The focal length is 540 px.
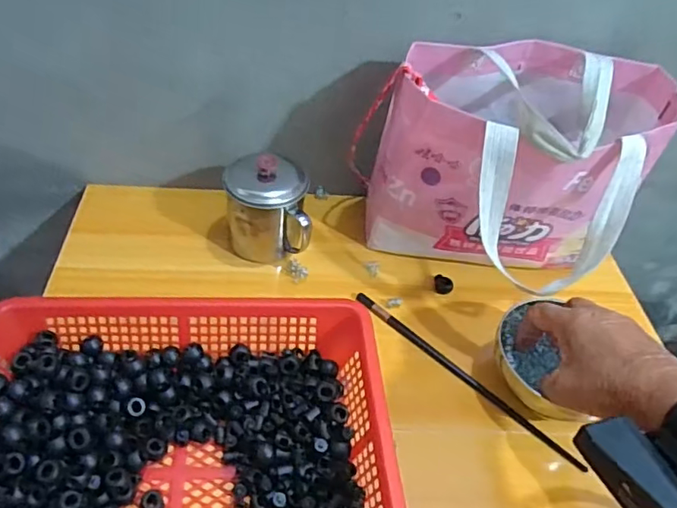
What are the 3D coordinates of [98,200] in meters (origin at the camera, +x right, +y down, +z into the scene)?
(-0.280, -0.063, 0.606)

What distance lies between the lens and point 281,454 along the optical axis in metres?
0.397

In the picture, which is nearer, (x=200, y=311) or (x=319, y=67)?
(x=200, y=311)

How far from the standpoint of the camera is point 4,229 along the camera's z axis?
0.662 metres

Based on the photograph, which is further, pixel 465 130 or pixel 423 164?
pixel 423 164

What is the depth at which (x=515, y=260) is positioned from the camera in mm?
589

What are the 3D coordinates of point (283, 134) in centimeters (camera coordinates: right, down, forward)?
(-6.2, -13.4, 60.4)

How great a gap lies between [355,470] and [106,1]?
46.4cm

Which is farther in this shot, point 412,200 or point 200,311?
point 412,200

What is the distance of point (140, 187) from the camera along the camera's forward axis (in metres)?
0.629

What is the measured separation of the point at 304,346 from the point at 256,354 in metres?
0.041

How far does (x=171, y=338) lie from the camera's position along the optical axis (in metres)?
0.438

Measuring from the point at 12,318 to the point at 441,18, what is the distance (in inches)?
18.00

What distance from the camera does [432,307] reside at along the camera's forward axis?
21.58 inches

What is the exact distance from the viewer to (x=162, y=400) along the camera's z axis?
424mm

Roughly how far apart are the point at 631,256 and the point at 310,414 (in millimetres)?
534

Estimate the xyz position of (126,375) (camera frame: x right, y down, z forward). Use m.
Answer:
(-0.168, 0.096, 0.413)

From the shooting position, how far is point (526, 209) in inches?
19.48

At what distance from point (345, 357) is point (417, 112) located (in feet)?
0.708

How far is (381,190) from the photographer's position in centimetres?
55.6

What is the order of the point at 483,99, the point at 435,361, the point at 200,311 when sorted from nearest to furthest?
the point at 200,311, the point at 435,361, the point at 483,99

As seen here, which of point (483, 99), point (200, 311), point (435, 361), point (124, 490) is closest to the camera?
point (124, 490)

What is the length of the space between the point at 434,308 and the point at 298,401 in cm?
19.2
